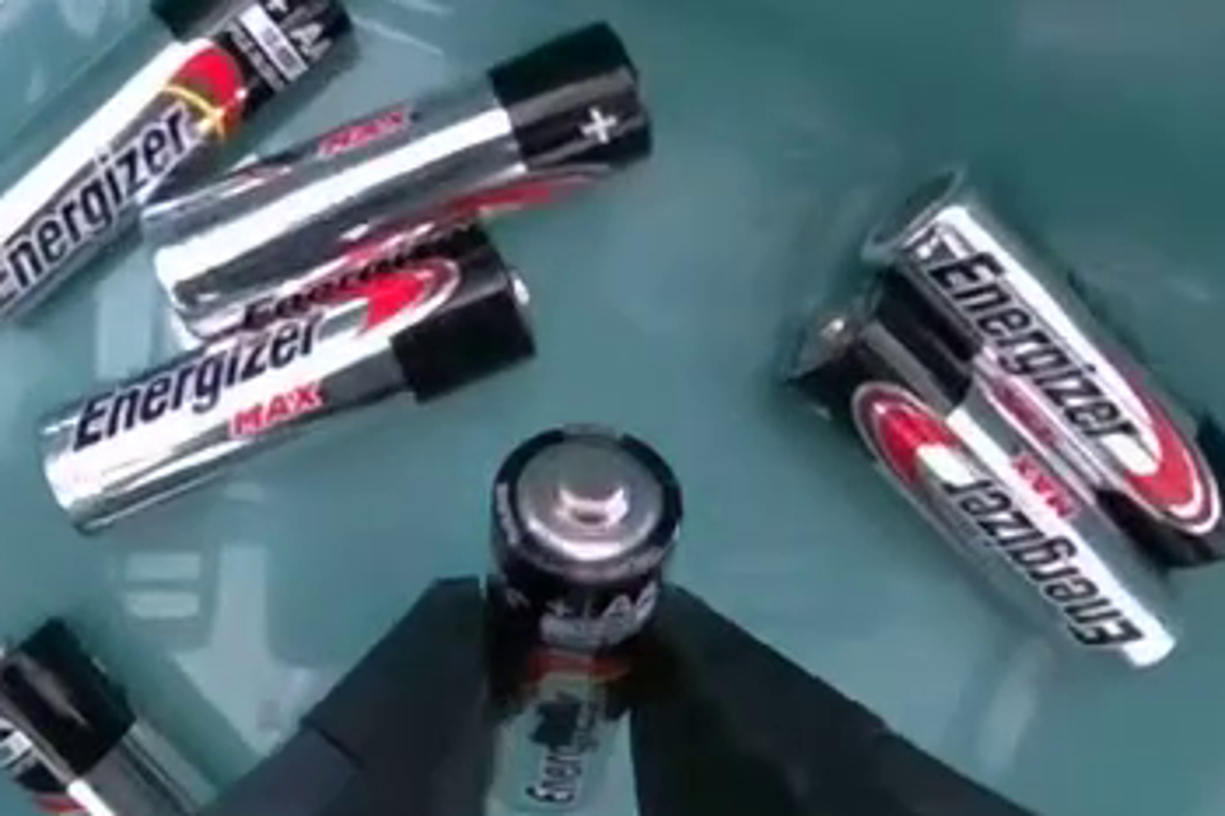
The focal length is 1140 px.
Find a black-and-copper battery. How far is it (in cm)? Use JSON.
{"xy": [106, 772], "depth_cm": 12.4}
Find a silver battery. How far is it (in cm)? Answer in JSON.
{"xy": [425, 327], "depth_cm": 11.5}
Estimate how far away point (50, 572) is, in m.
0.128
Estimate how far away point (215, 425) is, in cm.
11.7
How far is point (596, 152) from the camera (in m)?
0.113
